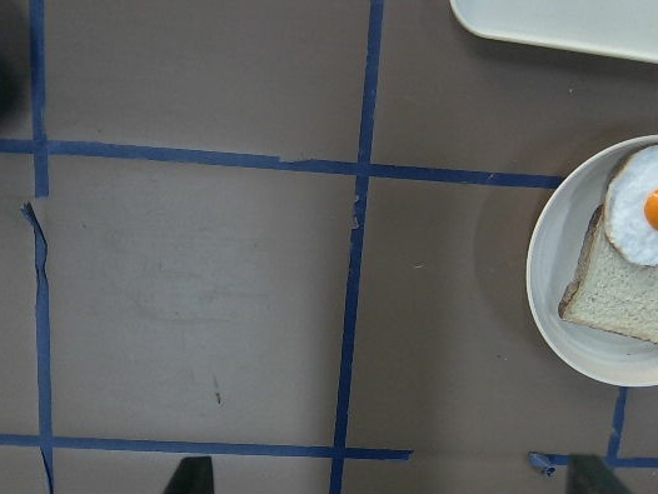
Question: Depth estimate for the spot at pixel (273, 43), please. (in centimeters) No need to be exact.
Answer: Roughly 43 centimeters from the viewpoint.

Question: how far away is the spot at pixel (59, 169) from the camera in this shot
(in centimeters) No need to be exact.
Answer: The depth is 44 centimeters.

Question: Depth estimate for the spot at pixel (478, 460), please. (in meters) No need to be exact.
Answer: It's about 0.50 meters away.

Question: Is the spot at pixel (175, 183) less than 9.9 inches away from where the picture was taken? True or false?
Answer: False.

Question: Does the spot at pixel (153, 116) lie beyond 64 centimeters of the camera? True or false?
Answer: False.

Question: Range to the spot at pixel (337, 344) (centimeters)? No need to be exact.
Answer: About 47 centimeters.

